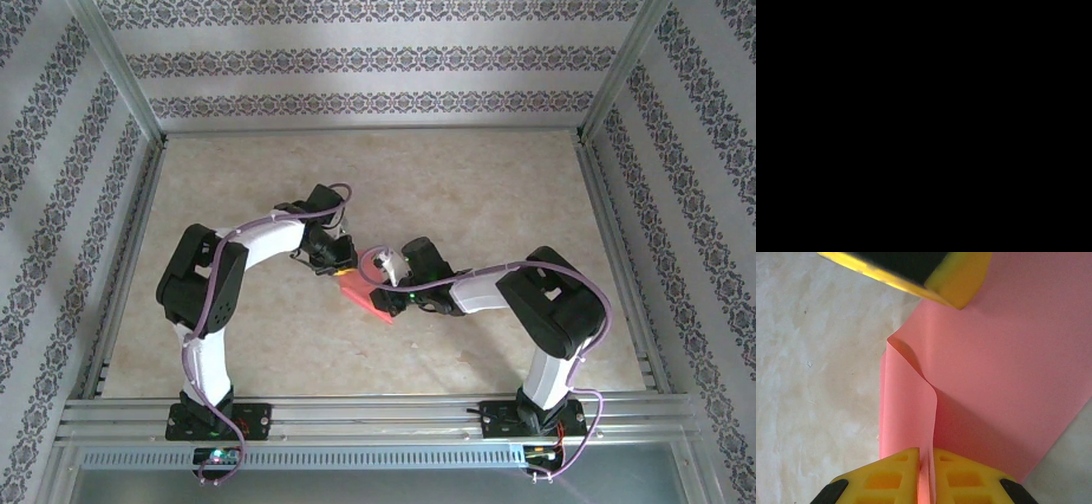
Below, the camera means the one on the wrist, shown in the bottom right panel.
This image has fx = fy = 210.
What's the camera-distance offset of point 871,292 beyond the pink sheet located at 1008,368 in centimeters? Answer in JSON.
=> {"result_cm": 6}
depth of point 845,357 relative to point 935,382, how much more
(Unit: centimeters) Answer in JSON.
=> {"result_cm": 4}
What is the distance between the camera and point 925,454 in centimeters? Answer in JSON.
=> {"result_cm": 10}
